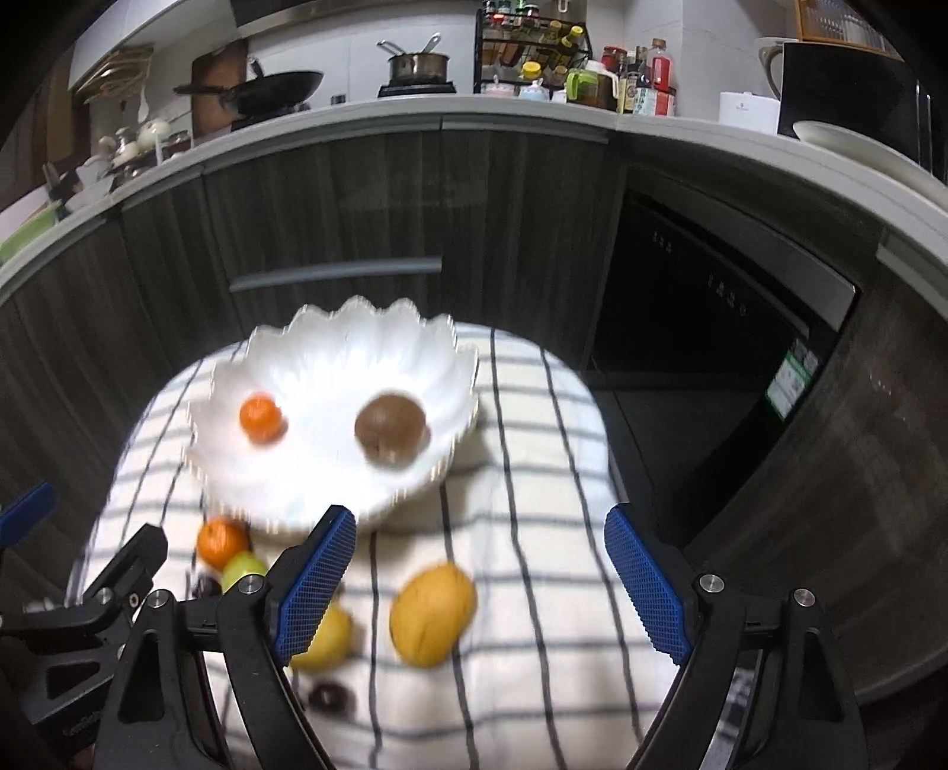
<question>Which side of the built-in oven @ x=722, y=321 is the brown kiwi @ x=390, y=423 on in the image, left or right?
Options: left | right</question>
<answer>left</answer>
<question>If the gripper fingers can only open to 100mm, is the brown kiwi @ x=390, y=423 narrow enough to fit between them?
Options: Yes | No</question>
<answer>Yes</answer>
